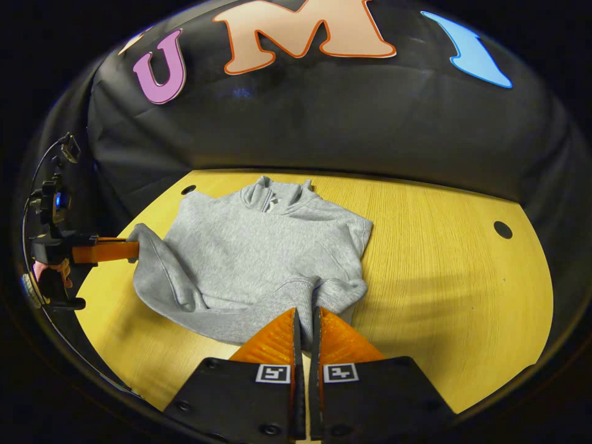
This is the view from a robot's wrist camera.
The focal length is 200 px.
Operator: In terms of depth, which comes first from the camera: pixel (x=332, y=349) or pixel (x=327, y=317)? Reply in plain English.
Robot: Between pixel (x=327, y=317) and pixel (x=332, y=349), the nearer to the camera turns out to be pixel (x=332, y=349).
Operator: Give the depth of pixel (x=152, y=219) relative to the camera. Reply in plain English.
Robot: The image puts pixel (x=152, y=219) at a depth of 0.451 m.
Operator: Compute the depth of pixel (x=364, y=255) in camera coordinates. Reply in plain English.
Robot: From the viewpoint of this photo, pixel (x=364, y=255) is 0.276 m away.
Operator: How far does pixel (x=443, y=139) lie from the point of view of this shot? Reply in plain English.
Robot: The range from the camera to pixel (x=443, y=139) is 0.295 m.
